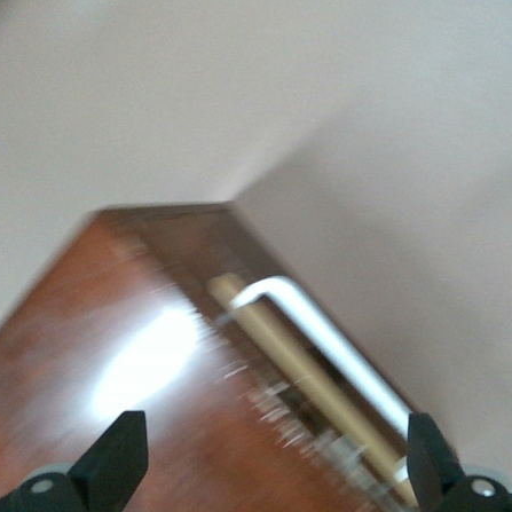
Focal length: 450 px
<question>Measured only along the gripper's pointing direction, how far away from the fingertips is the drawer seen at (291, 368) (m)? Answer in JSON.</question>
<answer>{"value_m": 0.126}</answer>
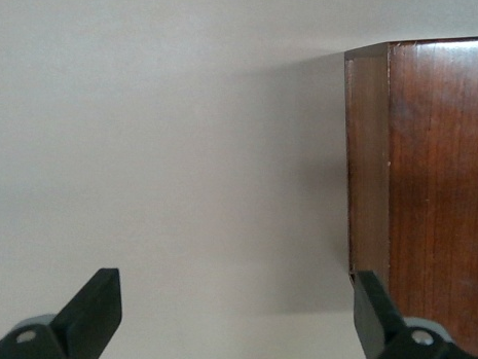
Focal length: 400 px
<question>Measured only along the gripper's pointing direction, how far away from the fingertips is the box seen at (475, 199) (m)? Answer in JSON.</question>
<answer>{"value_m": 0.223}</answer>
